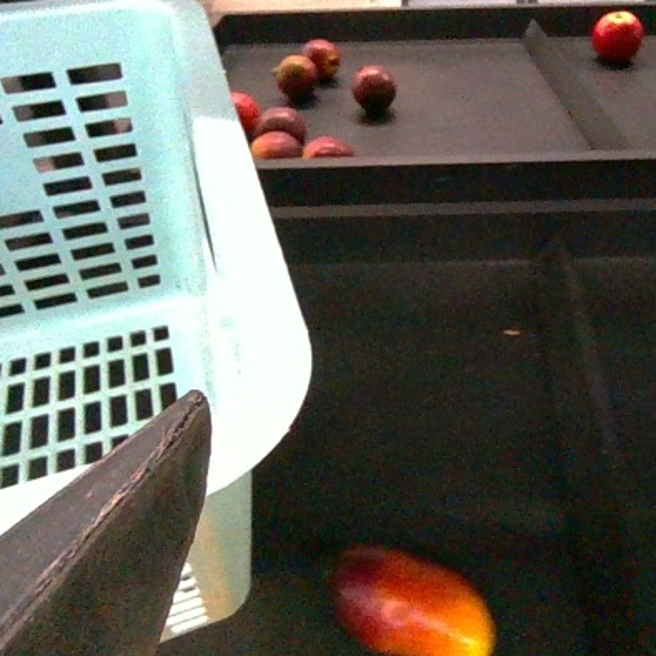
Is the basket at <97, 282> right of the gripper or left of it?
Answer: Relative to the gripper, the basket at <97, 282> is on the left.
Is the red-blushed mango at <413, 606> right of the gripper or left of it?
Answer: Relative to the gripper, the red-blushed mango at <413, 606> is on the left.
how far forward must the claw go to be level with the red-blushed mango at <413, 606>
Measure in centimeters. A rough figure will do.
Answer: The along-axis distance from the fingertips to the red-blushed mango at <413, 606> works out to 18 cm.
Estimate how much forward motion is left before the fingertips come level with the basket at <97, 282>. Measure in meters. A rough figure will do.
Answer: The fingertips would draw level with the basket at <97, 282> after a forward move of 0.27 m.
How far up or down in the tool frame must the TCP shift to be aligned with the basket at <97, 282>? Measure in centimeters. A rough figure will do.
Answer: The up/down move of the end effector in its own frame that lines it up with the basket at <97, 282> is 14 cm down.
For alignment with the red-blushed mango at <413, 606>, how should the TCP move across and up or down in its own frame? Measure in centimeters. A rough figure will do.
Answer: In the gripper frame, pointing the fingers straight at the red-blushed mango at <413, 606> calls for a shift of 2 cm left and 33 cm down.
